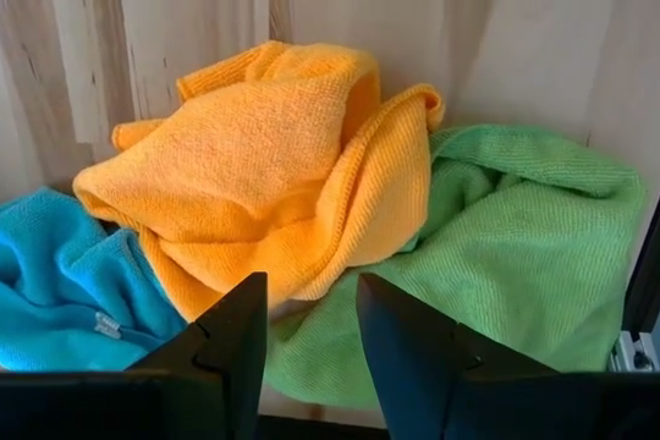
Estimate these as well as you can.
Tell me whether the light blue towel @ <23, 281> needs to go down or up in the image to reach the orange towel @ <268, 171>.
up
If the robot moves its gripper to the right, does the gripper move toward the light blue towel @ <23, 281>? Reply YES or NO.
NO
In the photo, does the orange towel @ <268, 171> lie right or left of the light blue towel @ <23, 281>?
right
